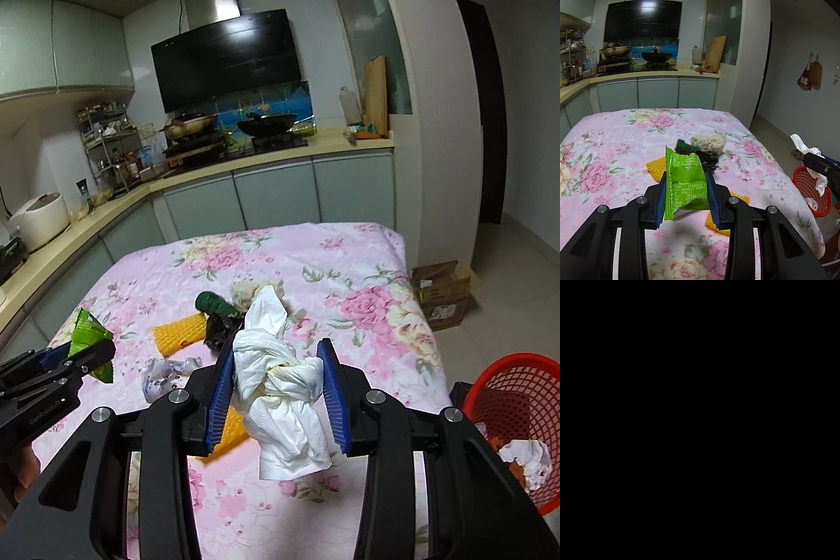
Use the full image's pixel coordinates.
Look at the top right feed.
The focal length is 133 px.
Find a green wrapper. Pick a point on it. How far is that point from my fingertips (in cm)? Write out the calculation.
Where the fingertips would meet: at (685, 177), depth: about 13.1 cm
Green wrapper: at (686, 176), depth: about 10.0 cm
Forward = object depth - fingertip depth = 10.0 - 13.1 = -3.1 cm
Right of the fingertips: about 0.1 cm
Down from the fingertips: about -0.9 cm
Straight-line distance = sqrt(forward^2 + right^2 + down^2) = sqrt((-3.1)^2 + 0.1^2 + (-0.9)^2) = 3.2 cm
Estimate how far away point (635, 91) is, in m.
1.003
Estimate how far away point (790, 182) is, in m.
0.252
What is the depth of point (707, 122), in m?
0.453
